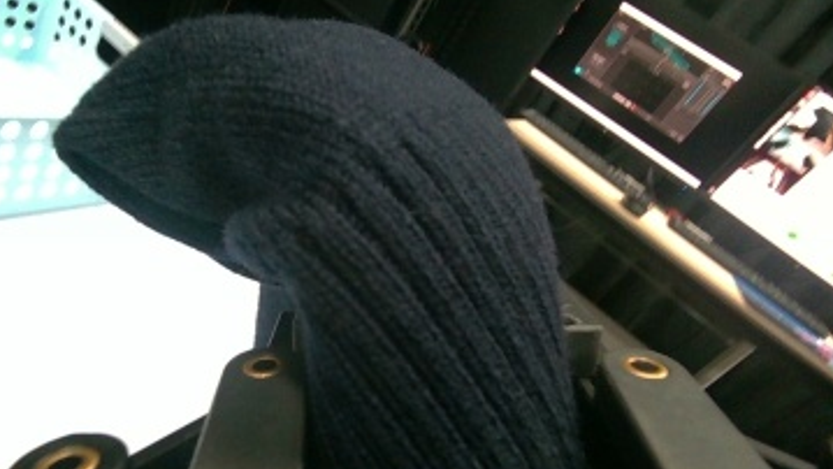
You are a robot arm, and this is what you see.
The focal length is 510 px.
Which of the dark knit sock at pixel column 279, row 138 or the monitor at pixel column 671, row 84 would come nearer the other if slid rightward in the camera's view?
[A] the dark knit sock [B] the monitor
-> [A] the dark knit sock
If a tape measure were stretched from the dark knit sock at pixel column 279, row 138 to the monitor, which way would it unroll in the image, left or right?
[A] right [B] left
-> [A] right
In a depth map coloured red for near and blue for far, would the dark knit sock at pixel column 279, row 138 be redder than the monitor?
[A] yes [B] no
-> [A] yes
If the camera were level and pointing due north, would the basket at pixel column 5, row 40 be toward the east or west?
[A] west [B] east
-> [A] west
